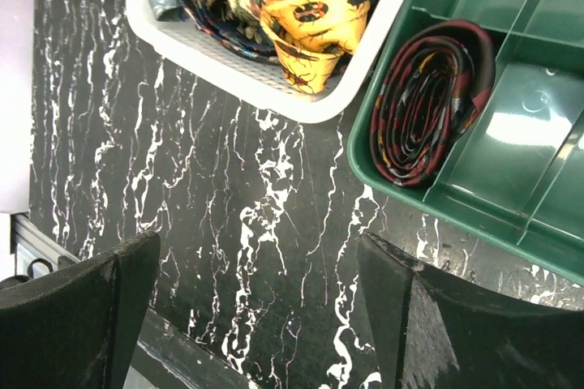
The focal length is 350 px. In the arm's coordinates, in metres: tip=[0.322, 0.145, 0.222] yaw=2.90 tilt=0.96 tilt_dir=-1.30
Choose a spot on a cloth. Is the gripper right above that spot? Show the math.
Cloth: at (432, 97)
Where the gripper would land: (394, 202)
Offset right in the picture ≈ 0.038 m
Offset up in the picture ≈ 0.084 m
Picture right, in the arm's axes = (cos(yaw), sin(yaw)) = (cos(2.90), sin(2.90)) = (-0.971, 0.239)
Picture up, in the arm's axes = (-sin(yaw), cos(yaw)) = (-0.239, -0.971)
Move = offset right · picture right + offset up · picture up = 0.038 · (-0.971, 0.239) + 0.084 · (-0.239, -0.971) = (-0.057, -0.072) m
New position = tip + move = (0.322, 0.145) + (-0.057, -0.072) = (0.265, 0.073) m
Distance to move = √((-0.057)² + (-0.072)²) = 0.092 m
Lined up (within 0.02 m)? 0.092 ≥ 0.02, so no
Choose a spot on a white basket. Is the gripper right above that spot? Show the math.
White basket: at (251, 80)
Where the gripper would land: (394, 202)
Offset right in the picture ≈ -0.082 m
Offset up in the picture ≈ 0.100 m
Picture right, in the arm's axes = (cos(yaw), sin(yaw)) = (cos(2.90), sin(2.90)) = (-0.971, 0.239)
Picture up, in the arm's axes = (-sin(yaw), cos(yaw)) = (-0.239, -0.971)
Move = offset right · picture right + offset up · picture up = -0.082 · (-0.971, 0.239) + 0.100 · (-0.239, -0.971) = (0.056, -0.117) m
New position = tip + move = (0.322, 0.145) + (0.056, -0.117) = (0.378, 0.028) m
Distance to move = √(0.056² + (-0.117)²) = 0.130 m
Lined up (within 0.02 m)? 0.130 ≥ 0.02, so no
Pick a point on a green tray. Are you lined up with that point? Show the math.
Green tray: at (523, 188)
Where the gripper would land: (394, 202)
Offset right in the picture ≈ 0.097 m
Offset up in the picture ≈ 0.016 m
Picture right, in the arm's axes = (cos(yaw), sin(yaw)) = (cos(2.90), sin(2.90)) = (-0.971, 0.239)
Picture up, in the arm's axes = (-sin(yaw), cos(yaw)) = (-0.239, -0.971)
Move = offset right · picture right + offset up · picture up = 0.097 · (-0.971, 0.239) + 0.016 · (-0.239, -0.971) = (-0.098, 0.008) m
New position = tip + move = (0.322, 0.145) + (-0.098, 0.008) = (0.224, 0.153) m
Distance to move = √((-0.098)² + 0.008²) = 0.098 m
Lined up (within 0.02 m)? 0.098 ≥ 0.02, so no
